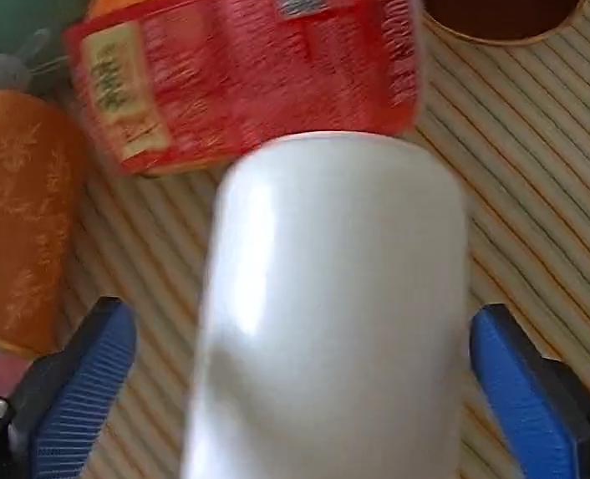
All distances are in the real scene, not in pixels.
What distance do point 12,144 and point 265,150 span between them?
9.1 centimetres

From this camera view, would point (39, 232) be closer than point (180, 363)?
Yes

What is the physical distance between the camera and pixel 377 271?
11.2cm

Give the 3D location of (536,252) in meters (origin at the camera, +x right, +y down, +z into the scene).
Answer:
(0.091, 0.007, 0.178)

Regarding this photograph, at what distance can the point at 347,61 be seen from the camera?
0.406 feet

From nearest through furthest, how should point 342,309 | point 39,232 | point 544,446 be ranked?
point 544,446, point 342,309, point 39,232

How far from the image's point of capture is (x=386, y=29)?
0.396 ft

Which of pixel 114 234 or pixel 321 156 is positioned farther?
pixel 114 234

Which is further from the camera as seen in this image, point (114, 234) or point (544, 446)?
point (114, 234)

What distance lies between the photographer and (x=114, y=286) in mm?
192

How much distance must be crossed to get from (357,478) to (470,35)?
17.9 cm

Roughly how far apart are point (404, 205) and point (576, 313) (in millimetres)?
103

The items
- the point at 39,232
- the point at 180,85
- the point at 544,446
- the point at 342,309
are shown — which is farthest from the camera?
the point at 39,232

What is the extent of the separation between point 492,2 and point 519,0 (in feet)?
0.041

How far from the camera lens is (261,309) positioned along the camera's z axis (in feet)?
0.371

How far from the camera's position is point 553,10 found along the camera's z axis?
0.175 meters

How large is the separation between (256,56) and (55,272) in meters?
0.102

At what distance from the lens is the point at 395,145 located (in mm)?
124

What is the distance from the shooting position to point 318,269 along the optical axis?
0.112 m

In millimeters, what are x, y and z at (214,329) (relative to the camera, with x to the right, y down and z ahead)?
(-19, 22, 120)

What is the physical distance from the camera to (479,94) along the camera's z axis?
0.194m

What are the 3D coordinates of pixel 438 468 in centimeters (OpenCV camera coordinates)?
(3.3, 5.5, 10.9)

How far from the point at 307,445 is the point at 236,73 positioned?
0.092 metres
